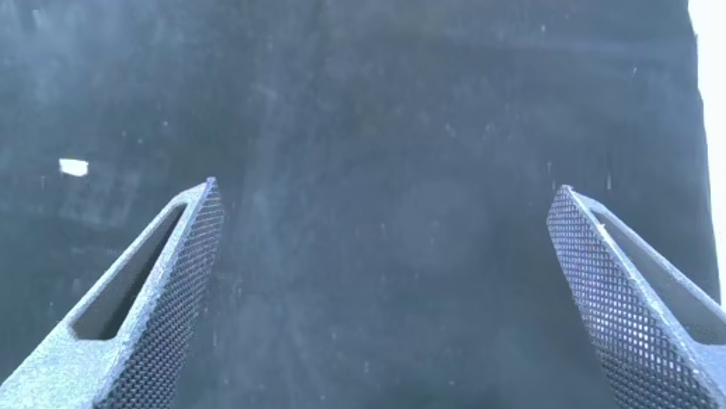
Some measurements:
Using depth, how far is point column 538, row 300 from point column 540, row 130? Roughly is fine. Tell me briefly.
~13 centimetres

Using depth, how far is point column 676, row 390 from point column 325, row 349? Roughly is fine. Tell me briefly.
~25 centimetres

Using depth, how far is point column 494, row 153 from point column 346, row 142? Roughly is fine. Tell me briefly.
~11 centimetres

For this photo, is point column 701, row 404 or point column 540, row 130 closer to the camera? Tell me briefly.
Point column 701, row 404 is closest.

I'd like the distance from the camera to point column 676, row 390. Roughly is fine. Tell me briefly.
It's 8 centimetres away.

Pick the nearer of point column 346, row 142 and point column 325, row 349. Tell me briefly.
Should be point column 325, row 349.

